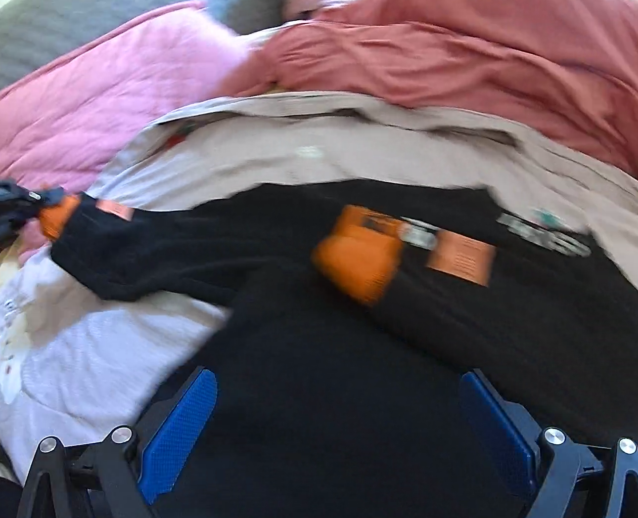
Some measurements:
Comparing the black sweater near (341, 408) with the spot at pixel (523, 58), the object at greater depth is the spot at pixel (523, 58).
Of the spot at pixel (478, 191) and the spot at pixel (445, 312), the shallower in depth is the spot at pixel (445, 312).
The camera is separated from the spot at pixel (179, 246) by 27.8 cm.
